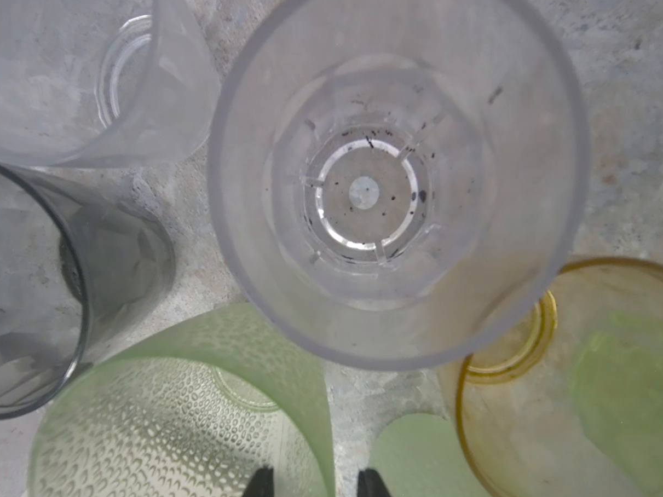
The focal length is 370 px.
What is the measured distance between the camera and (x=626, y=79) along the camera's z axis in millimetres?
167

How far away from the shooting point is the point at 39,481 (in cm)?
8.4

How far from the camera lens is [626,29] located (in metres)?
0.165

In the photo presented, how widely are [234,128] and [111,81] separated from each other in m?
0.126

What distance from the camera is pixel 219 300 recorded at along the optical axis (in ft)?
0.597

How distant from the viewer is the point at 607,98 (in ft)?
0.550

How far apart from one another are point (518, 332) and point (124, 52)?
221mm

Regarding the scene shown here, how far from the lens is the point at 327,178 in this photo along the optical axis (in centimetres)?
17.3

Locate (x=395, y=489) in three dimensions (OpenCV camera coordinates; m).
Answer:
(0.022, 0.080, 0.124)

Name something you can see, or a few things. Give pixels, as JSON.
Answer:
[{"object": "dimpled green glass", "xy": [136, 463]}]

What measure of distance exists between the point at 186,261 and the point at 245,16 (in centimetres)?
10.9

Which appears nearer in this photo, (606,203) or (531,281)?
(531,281)

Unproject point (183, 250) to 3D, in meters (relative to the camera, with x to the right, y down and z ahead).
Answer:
(-0.074, 0.001, 0.181)

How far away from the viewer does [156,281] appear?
6.13 inches

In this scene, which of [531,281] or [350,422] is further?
[350,422]

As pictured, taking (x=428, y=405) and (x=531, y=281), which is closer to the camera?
(x=531, y=281)

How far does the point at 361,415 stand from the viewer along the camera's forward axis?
7.23 inches
